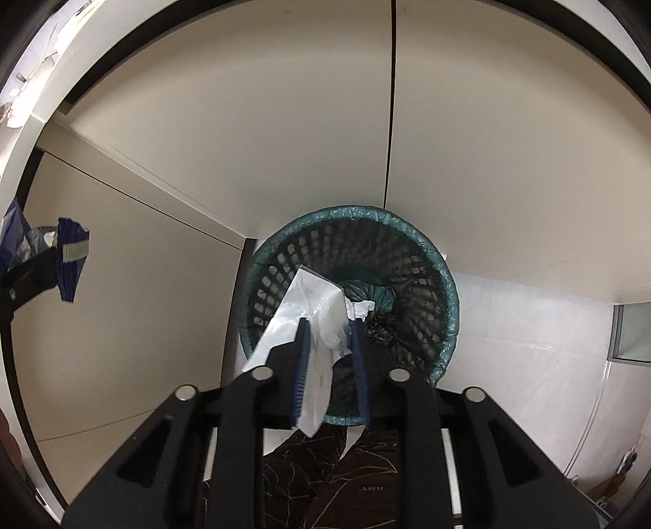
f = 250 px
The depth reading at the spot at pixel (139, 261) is 39 cm.
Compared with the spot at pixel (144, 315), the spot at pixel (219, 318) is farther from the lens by 30 cm.
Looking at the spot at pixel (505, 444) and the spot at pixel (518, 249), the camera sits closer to the spot at pixel (505, 444).
